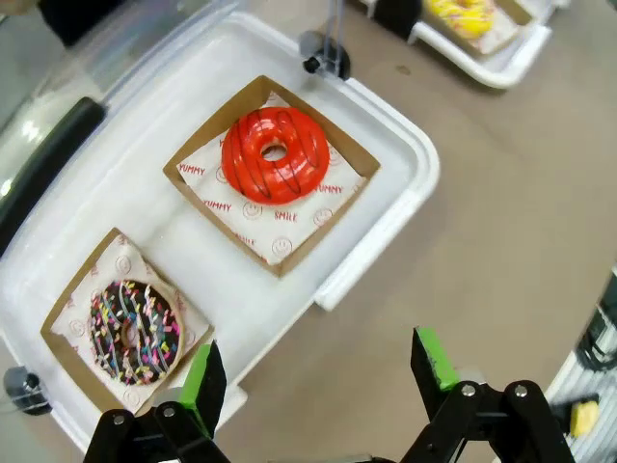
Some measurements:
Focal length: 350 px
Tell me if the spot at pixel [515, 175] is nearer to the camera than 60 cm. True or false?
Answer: True
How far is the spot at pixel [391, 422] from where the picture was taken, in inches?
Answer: 11.2 in
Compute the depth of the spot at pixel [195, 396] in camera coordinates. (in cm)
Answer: 9.9 cm
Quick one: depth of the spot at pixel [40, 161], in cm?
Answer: 11.3 cm
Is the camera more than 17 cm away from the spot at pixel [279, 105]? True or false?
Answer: True
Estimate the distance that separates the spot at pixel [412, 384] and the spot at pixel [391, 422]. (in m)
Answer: 0.041 m
